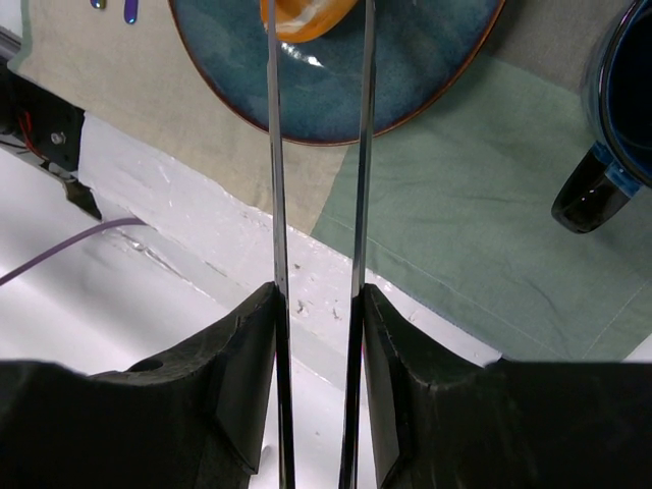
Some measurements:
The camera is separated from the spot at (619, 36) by 135 millimetres.
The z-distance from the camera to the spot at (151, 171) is 354 millimetres.
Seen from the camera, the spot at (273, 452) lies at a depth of 431 millimetres.
